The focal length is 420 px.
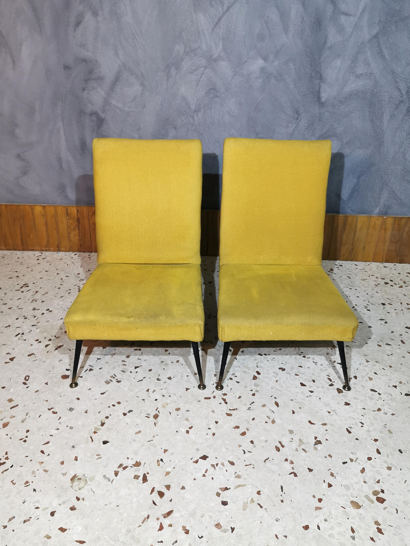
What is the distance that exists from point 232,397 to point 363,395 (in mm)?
549

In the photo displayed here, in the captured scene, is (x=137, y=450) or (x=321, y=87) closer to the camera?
(x=137, y=450)

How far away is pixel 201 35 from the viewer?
234 centimetres

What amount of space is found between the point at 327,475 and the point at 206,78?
211 centimetres

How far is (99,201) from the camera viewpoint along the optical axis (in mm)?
1973

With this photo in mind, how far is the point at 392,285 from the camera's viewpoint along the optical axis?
259 centimetres

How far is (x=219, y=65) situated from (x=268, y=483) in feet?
7.02

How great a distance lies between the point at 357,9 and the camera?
2258 mm

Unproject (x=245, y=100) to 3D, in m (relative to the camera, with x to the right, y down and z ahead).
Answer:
(0.24, -1.02, 2.46)

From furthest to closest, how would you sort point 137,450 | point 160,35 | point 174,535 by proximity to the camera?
point 160,35 → point 137,450 → point 174,535

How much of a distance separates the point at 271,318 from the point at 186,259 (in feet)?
1.93

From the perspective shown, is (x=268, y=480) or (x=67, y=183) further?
(x=67, y=183)

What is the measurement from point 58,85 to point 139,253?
4.17 ft

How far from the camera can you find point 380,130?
2.51 m

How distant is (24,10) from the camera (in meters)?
2.37

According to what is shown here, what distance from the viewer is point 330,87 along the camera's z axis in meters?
2.42

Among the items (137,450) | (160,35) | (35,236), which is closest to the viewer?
(137,450)

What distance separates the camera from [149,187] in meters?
1.95

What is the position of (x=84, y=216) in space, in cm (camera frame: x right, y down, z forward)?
(-81, -39, 283)

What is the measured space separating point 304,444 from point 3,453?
1.07 meters

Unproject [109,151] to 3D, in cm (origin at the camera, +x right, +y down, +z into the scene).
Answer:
(-44, -56, 193)

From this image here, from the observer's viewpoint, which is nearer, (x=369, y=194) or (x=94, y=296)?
(x=94, y=296)

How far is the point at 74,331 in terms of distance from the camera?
5.44ft
